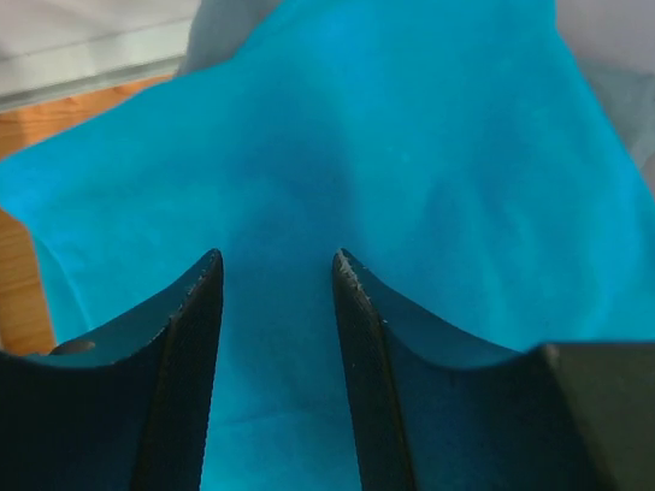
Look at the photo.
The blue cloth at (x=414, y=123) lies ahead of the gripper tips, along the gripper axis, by 0.036 meters.
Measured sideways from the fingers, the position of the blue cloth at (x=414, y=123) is 0.044 meters to the right.
